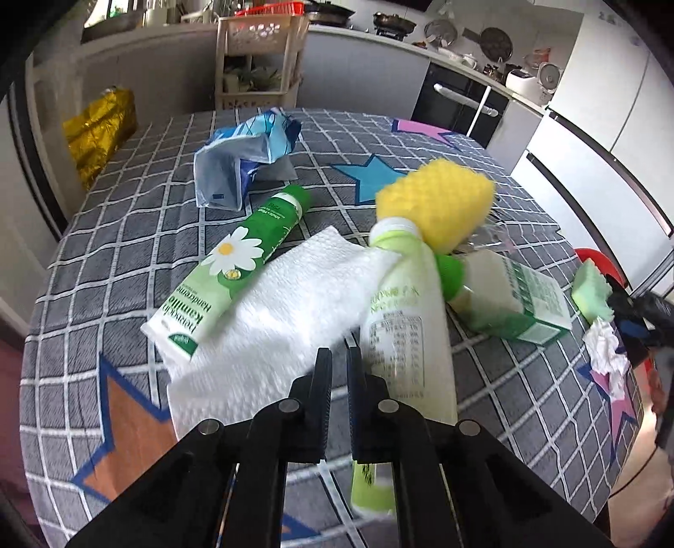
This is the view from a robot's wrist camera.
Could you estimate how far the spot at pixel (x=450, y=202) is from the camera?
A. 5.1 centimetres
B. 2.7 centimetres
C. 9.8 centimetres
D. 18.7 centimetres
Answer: D
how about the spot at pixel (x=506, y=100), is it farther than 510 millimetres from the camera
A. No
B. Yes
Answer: B
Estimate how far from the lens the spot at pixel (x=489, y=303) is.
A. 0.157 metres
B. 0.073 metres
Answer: A
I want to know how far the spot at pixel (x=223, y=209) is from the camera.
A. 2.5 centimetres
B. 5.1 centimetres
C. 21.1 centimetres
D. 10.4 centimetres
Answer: C
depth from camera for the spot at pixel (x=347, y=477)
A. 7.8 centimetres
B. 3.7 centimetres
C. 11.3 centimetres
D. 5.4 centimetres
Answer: C
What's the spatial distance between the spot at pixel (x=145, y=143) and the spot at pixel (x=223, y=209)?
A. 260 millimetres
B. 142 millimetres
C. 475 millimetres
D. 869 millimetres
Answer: A
